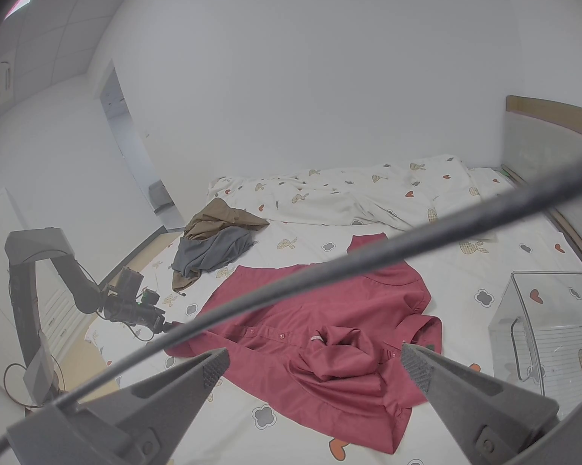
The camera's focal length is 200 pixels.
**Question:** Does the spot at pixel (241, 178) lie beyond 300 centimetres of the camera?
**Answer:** no

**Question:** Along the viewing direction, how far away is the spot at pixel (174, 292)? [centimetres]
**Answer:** roughly 71.7 centimetres

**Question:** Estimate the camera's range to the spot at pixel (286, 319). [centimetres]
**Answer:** roughly 43.1 centimetres

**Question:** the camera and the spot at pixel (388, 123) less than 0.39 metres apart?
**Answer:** no

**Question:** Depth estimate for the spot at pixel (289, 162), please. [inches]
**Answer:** roughly 50.8 inches

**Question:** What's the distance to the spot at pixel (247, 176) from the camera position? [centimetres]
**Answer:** roughly 150.4 centimetres

